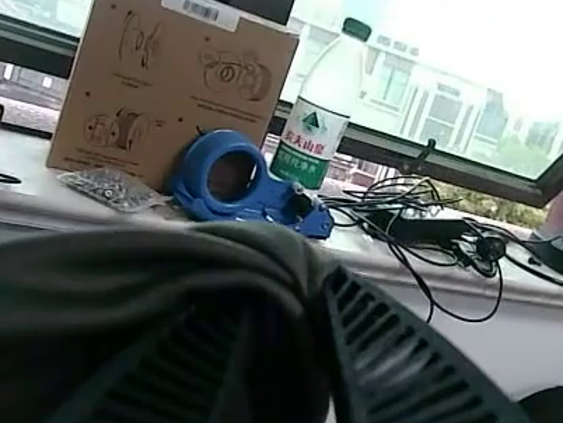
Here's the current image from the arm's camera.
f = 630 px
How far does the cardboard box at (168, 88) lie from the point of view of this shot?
61.1 centimeters
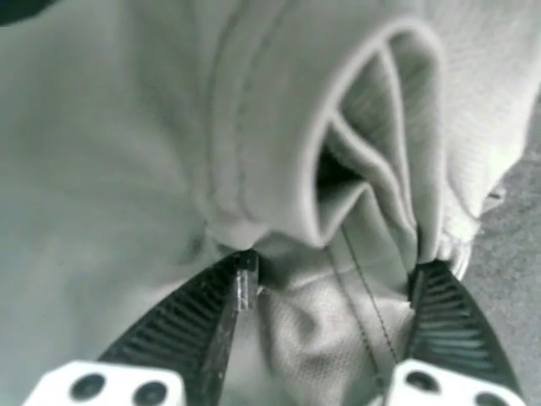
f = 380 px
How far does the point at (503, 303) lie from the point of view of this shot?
14.2 centimeters
